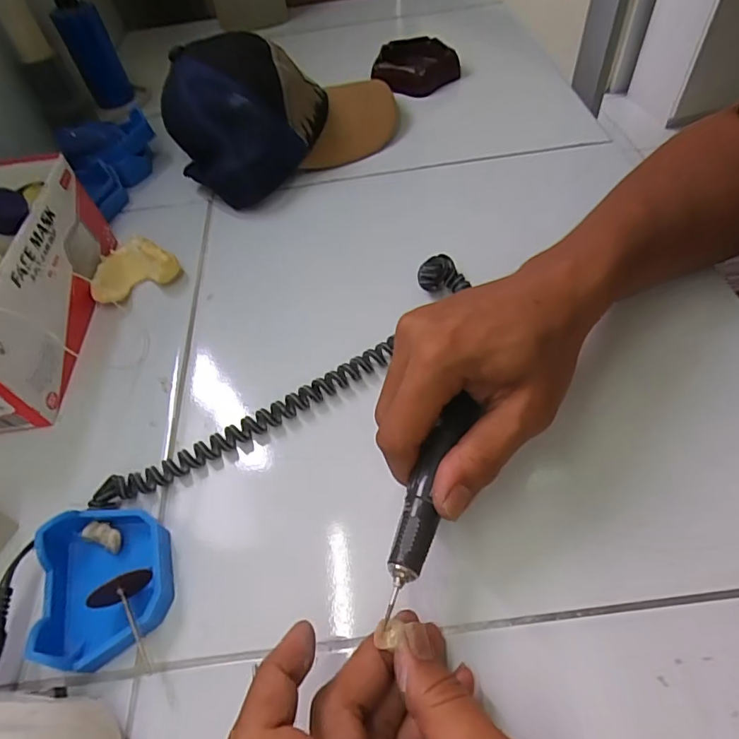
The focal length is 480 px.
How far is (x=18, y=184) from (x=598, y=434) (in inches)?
18.91

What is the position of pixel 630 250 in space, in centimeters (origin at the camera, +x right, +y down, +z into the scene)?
(14.9, -6.8, 27.6)

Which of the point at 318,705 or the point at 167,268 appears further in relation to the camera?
the point at 167,268

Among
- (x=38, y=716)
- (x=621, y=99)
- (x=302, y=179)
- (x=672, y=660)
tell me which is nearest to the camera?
(x=38, y=716)

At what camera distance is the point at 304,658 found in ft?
0.621

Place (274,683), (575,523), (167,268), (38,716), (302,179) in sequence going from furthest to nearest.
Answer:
(302,179)
(167,268)
(575,523)
(38,716)
(274,683)

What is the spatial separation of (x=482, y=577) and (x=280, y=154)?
39.5 centimetres

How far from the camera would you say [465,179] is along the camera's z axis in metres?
0.494

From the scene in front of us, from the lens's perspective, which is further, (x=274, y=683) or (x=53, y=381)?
(x=53, y=381)

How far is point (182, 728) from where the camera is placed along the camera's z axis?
0.225m

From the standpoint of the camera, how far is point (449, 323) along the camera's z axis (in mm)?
244

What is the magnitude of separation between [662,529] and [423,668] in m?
0.154

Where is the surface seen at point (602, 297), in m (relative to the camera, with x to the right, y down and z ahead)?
(0.127, -0.039, 0.263)

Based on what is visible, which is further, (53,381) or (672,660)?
(53,381)

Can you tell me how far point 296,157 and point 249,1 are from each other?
0.465 m

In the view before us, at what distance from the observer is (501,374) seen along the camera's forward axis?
9.25 inches

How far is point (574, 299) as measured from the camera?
254mm

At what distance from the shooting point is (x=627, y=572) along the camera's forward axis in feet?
0.813

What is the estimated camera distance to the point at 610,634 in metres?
0.234

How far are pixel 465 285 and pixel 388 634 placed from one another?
240mm

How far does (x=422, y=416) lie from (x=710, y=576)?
0.548ft

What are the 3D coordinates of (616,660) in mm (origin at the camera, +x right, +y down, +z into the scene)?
(116, 137, 227)

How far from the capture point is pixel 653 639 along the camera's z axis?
23.1 cm
